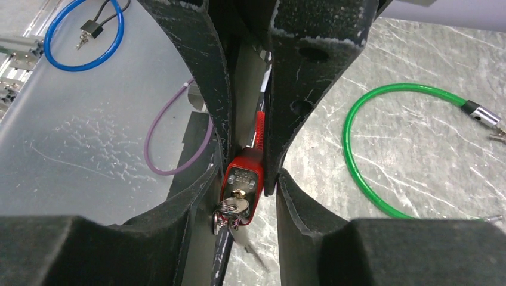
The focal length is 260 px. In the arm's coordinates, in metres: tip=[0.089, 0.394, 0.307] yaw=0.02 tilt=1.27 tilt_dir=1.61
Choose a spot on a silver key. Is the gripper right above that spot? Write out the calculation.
Silver key: pixel (243, 241)
Going straight down, the gripper lands at: (247, 174)
Gap right in the image ≈ -0.034 m
Gap up in the image ≈ -0.027 m
Image right, in the arm's axes = (cos(yaw), sin(yaw)) = (cos(0.02), sin(0.02)) = (1.000, 0.020)
Image up, in the arm's axes = (-sin(yaw), cos(yaw)) = (-0.020, 1.000)
Move = gap right × image right + gap up × image up = -0.034 × (1.000, 0.020) + (-0.027) × (-0.020, 1.000) = (-0.033, -0.028) m
Goal = tip + move = (0.089, 0.394) + (-0.033, -0.028) = (0.056, 0.366) m
Distance to move = √((-0.033)² + (-0.028)²) = 0.043 m
Lined up (within 0.02 m)? 0.043 ≥ 0.02, so no
